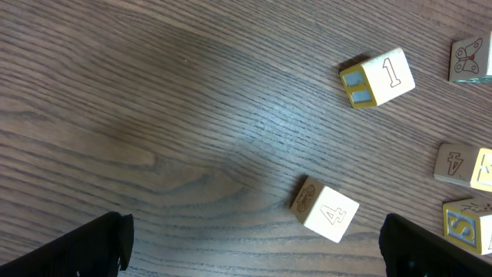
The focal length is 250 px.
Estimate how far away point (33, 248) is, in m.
0.167
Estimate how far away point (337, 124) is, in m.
0.192
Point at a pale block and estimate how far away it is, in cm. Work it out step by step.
Position in the image: (324, 208)
Edges: (312, 230), (333, 190)
Size in the image = √((333 − 312)² + (230 − 190)²) = 45 px
Actual size ≈ 3.0 cm
Distance from the camera = focal length × actual size ÷ size in the image = 250 × 3.0 ÷ 45 = 16.7 cm
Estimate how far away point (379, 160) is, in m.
0.199
